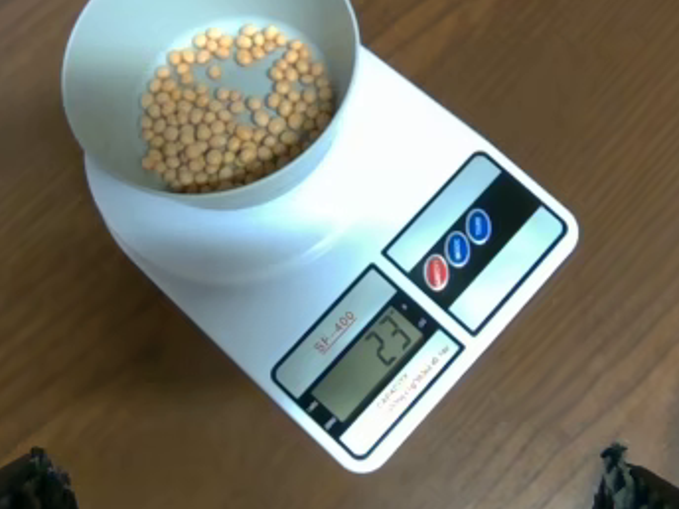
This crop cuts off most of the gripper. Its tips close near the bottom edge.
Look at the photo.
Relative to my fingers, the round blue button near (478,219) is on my right.
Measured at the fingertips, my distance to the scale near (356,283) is nineteen centimetres.
